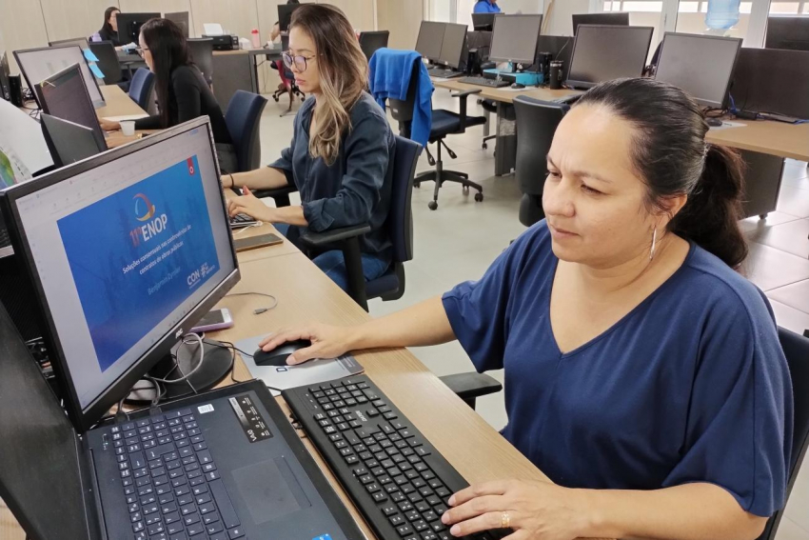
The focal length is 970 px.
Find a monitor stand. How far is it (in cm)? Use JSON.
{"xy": [186, 365], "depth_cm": 209.6}
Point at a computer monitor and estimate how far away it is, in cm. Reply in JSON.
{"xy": [54, 65], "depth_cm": 427.5}
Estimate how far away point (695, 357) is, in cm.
184.1
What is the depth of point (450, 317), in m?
2.158
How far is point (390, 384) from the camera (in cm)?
204.7
